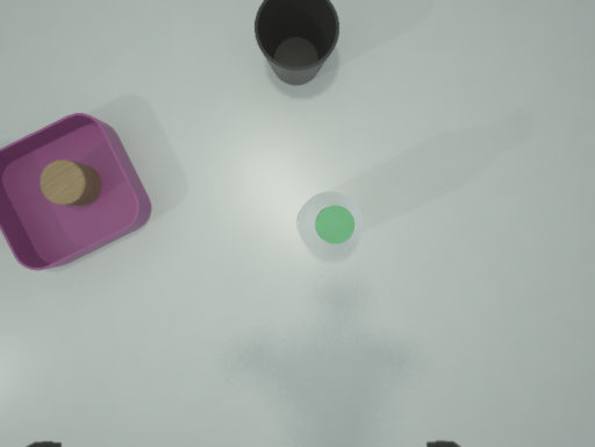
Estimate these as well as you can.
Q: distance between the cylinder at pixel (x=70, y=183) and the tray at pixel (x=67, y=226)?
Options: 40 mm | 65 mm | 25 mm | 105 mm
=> 65 mm
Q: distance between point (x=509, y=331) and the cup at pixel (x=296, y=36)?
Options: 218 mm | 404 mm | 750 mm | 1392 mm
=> 404 mm
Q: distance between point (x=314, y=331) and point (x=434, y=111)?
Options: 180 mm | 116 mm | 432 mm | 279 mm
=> 279 mm
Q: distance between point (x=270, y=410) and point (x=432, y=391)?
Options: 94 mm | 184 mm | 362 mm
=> 184 mm
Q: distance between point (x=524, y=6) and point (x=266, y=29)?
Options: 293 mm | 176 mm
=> 293 mm
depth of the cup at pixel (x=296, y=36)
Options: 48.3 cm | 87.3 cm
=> 48.3 cm
